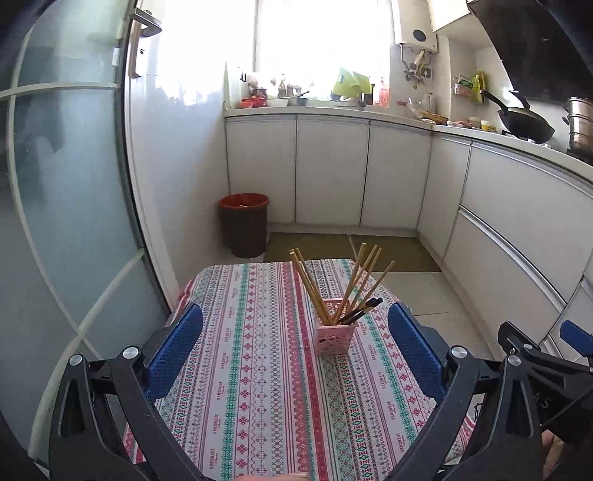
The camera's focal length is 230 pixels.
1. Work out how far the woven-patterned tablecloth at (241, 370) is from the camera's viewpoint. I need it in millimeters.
Approximately 387 millimeters.
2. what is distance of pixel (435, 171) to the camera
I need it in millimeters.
Somewhere near 1084 millimeters.
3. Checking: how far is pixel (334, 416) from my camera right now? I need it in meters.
0.305 meters, roughly.
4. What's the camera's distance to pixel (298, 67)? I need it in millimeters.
Its depth is about 1402 millimeters.
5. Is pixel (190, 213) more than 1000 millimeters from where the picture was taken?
No.
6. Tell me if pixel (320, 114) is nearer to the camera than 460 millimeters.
No.
